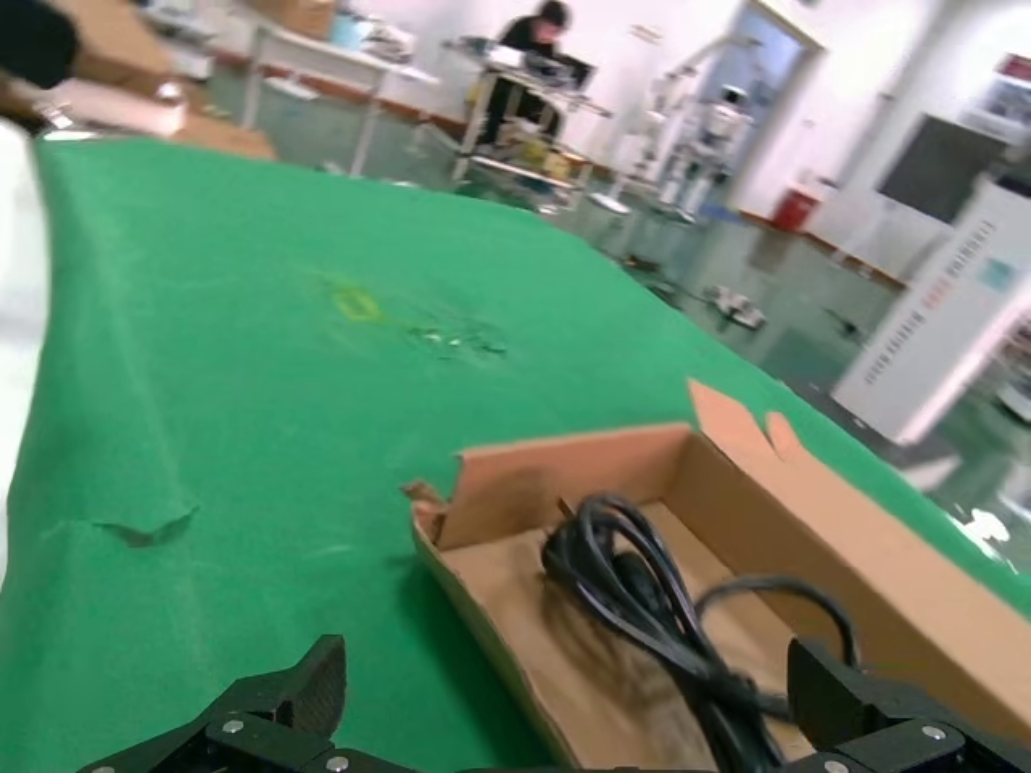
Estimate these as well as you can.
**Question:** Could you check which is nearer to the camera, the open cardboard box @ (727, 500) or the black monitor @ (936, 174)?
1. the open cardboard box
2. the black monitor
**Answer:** 1

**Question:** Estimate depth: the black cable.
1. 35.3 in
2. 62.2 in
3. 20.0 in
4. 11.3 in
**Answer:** 4

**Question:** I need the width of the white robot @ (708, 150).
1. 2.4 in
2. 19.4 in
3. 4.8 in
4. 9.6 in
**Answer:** 2

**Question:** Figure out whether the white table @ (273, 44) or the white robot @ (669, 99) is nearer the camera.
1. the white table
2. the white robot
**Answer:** 1

